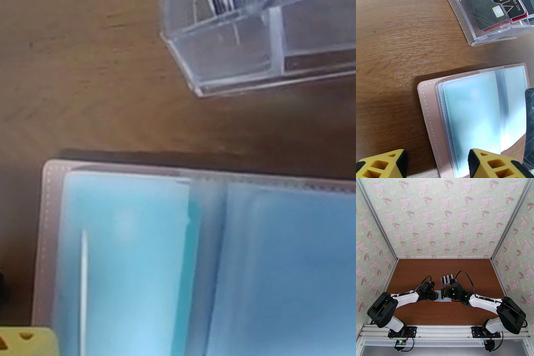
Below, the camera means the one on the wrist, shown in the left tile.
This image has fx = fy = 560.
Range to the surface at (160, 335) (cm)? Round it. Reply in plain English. The camera sees the surface at (160, 335) at a depth of 18 centimeters.
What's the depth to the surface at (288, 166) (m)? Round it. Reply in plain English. The surface at (288, 166) sits 0.17 meters from the camera.
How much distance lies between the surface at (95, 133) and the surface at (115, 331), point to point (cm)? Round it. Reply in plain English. The surface at (115, 331) lies at a distance from the surface at (95, 133) of about 7 centimeters.
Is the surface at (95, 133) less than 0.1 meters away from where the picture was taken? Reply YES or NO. NO
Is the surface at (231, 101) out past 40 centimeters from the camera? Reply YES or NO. NO
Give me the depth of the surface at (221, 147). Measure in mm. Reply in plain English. The surface at (221, 147) has a depth from the camera of 178 millimeters.
